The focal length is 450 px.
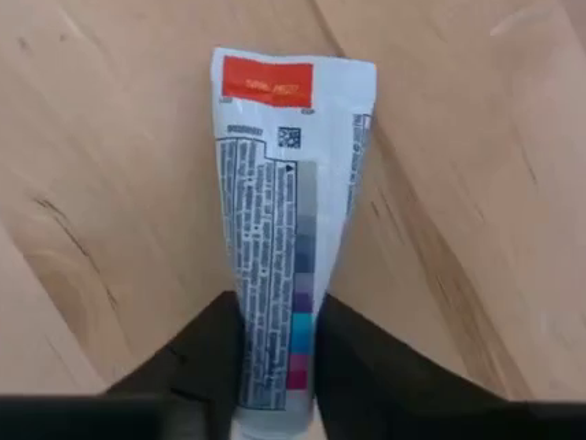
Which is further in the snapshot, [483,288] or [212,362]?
[483,288]

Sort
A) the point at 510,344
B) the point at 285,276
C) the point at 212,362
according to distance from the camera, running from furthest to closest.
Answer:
the point at 510,344 → the point at 285,276 → the point at 212,362

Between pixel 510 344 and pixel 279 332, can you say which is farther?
pixel 510 344

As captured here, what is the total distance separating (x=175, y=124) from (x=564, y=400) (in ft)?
0.365

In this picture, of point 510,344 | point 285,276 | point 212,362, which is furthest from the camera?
point 510,344

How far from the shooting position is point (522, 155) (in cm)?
10.4

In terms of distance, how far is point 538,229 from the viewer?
10.6 cm

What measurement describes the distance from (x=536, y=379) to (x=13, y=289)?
0.417ft

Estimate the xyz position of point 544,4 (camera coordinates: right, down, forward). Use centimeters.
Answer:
(5.1, -4.4, 9.9)

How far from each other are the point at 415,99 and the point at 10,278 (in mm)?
103

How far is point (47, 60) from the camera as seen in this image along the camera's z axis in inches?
3.67

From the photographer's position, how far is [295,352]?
0.089m

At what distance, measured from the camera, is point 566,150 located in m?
0.104

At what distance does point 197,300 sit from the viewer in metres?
0.103

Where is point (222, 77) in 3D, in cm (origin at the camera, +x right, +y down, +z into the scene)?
(-1.4, -2.8, 8.8)

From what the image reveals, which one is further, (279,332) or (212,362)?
(279,332)

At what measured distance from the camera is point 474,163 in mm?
103

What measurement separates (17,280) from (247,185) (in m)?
0.063

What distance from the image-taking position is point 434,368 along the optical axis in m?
0.071

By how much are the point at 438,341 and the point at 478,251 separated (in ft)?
0.075

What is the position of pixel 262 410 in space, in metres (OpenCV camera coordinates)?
(-0.006, 0.039, 0.090)

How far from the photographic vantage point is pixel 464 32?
99 mm

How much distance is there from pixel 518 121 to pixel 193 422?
0.091m
